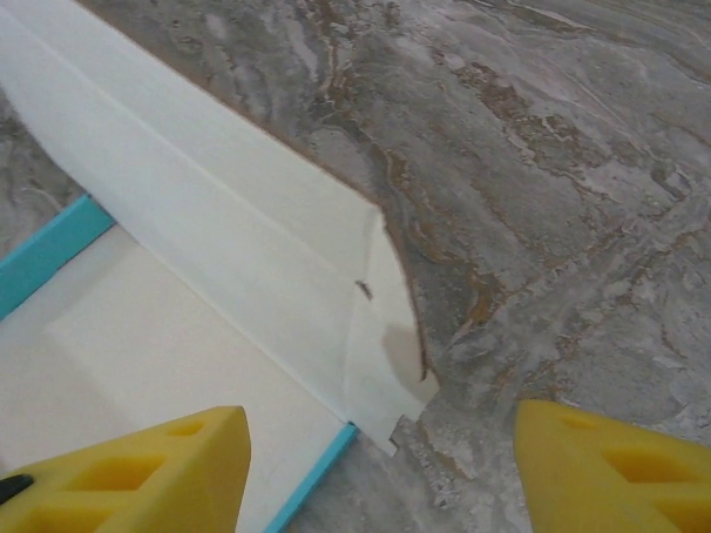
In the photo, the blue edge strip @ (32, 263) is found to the left of the gripper.
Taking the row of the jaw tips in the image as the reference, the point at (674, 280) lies above it.
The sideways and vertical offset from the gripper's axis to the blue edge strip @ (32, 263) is 19.2 cm to the left and 4.2 cm down.
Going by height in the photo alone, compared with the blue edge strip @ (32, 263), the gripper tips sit lower.
